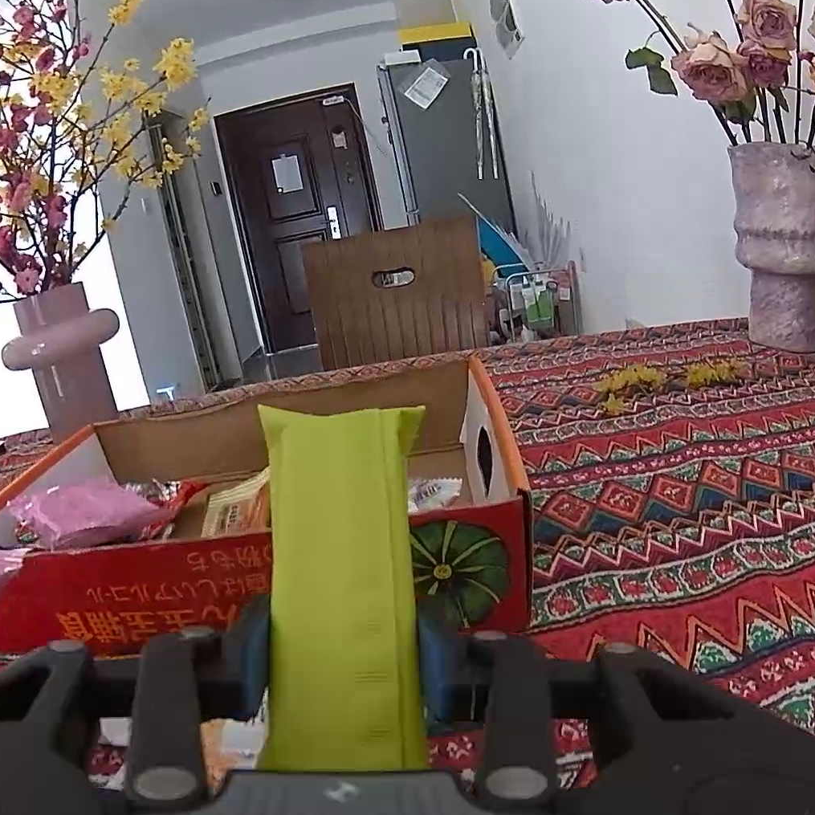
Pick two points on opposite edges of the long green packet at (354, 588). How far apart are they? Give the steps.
Actual span ≈ 3.2 cm
Edges: (271, 589), (413, 588)
Span in pixels = √((413 - 271)² + (589 - 588)²) = 142 px
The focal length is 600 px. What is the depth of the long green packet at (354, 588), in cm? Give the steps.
Depth = focal length × actual span / span in pixels = 600 × 3.2 / 142 = 13.5 cm
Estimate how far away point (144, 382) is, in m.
2.929
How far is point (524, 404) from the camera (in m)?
0.526
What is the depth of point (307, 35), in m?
3.628
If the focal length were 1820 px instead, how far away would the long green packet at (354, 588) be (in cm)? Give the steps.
Depth = focal length × actual span / span in pixels = 1820 × 3.2 / 142 = 41.0 cm
